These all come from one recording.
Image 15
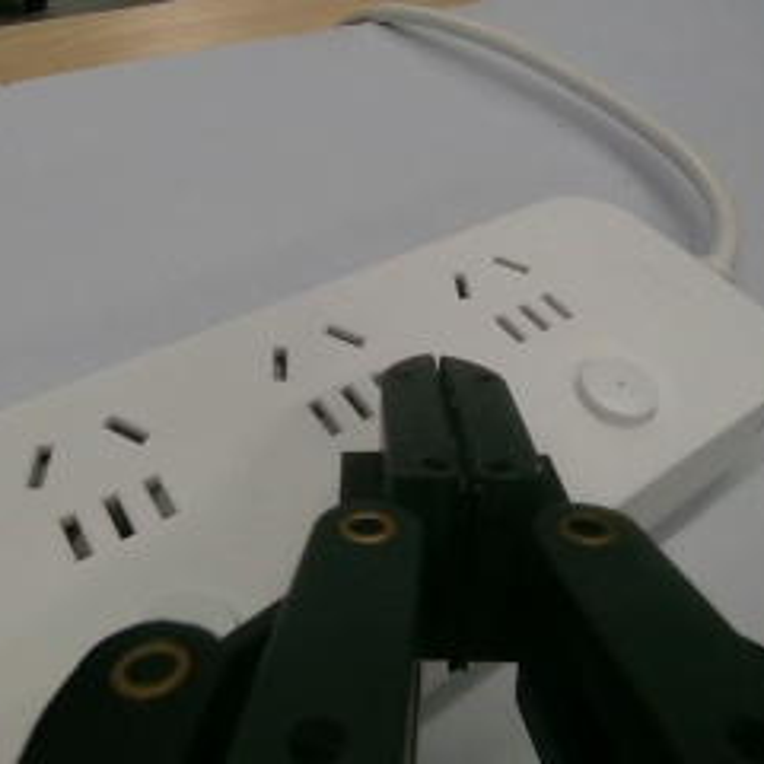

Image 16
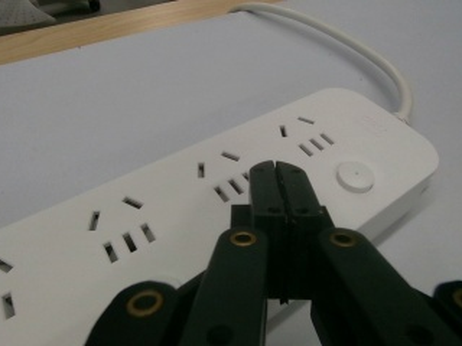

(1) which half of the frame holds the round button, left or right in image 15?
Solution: right
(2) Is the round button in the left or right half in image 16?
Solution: right
